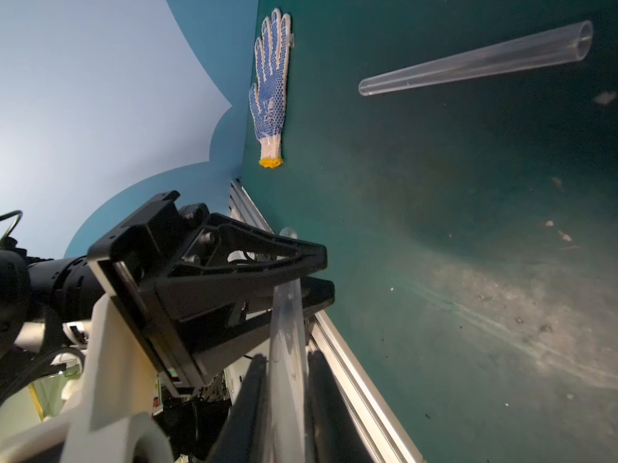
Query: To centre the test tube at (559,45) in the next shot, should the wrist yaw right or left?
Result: Right.
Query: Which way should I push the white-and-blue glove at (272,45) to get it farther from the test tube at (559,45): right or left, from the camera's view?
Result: Left.
